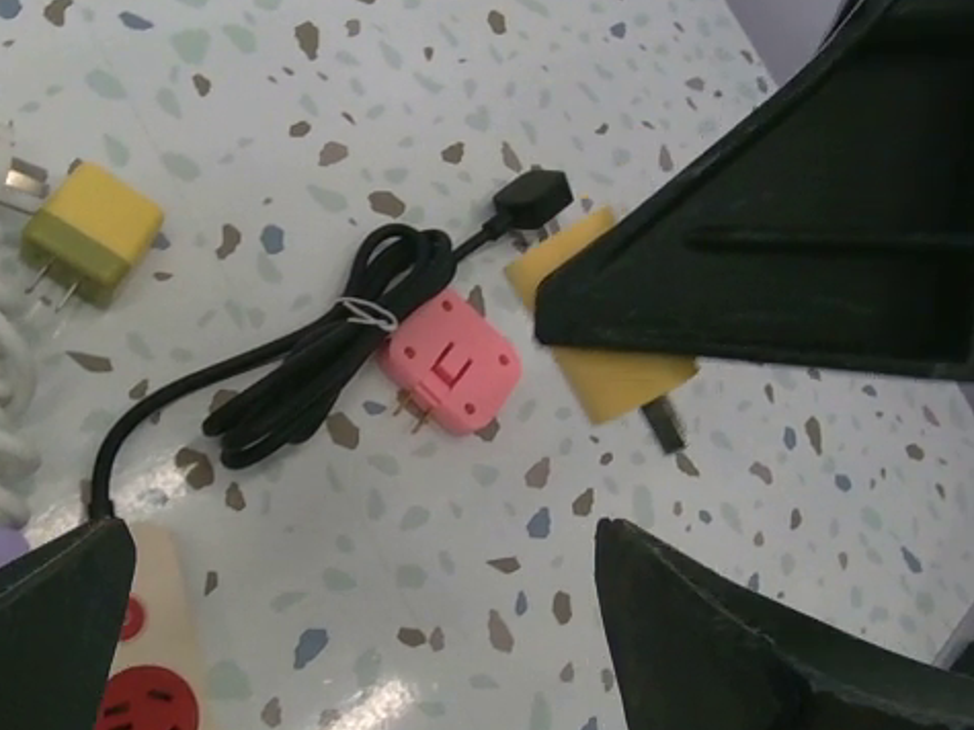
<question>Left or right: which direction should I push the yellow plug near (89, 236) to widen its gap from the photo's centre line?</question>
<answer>left</answer>
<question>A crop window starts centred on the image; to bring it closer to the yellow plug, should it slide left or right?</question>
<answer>left</answer>
